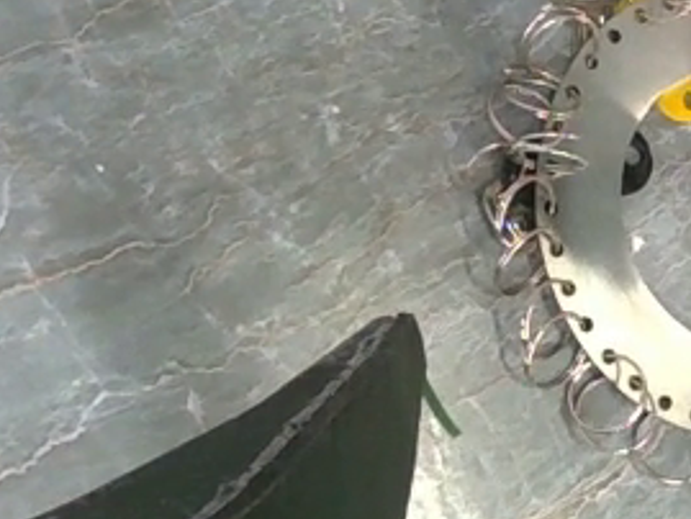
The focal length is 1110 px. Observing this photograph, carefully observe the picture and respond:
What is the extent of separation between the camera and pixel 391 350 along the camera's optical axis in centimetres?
13.5

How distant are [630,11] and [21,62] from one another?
162 millimetres

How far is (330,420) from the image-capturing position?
11.0 centimetres

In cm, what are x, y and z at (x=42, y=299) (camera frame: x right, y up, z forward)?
(-6.6, -0.9, 27.8)

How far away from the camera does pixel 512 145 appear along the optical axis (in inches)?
12.15

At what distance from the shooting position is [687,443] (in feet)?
1.04

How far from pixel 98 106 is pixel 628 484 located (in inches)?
6.74

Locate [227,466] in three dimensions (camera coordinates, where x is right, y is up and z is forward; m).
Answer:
(-0.009, -0.017, 0.100)

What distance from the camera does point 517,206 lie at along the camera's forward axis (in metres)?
0.31

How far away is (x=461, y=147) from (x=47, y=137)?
101 mm

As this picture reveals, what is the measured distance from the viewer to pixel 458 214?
30.4cm

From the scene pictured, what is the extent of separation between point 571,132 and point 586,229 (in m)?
0.03

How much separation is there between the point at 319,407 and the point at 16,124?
7.33 inches

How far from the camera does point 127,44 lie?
11.27 inches

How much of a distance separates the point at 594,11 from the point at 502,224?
7.1cm

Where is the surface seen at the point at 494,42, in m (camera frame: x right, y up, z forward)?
(0.042, 0.061, 0.310)

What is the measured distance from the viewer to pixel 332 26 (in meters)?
0.30

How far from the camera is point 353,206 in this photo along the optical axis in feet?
0.97
